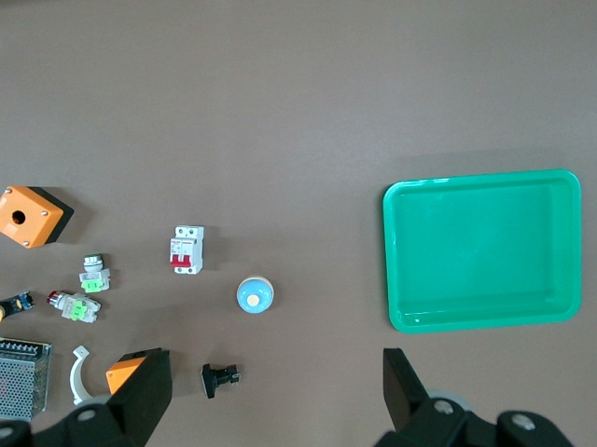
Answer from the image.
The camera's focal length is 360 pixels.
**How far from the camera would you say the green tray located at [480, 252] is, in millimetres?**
Its depth is about 636 millimetres.

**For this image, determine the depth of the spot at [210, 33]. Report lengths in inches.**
The spot at [210, 33] sits about 24 inches away.

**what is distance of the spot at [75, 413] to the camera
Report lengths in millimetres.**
104 millimetres from the camera.

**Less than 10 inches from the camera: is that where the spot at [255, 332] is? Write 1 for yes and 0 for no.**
0

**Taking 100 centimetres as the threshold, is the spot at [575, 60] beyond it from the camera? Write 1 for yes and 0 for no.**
0

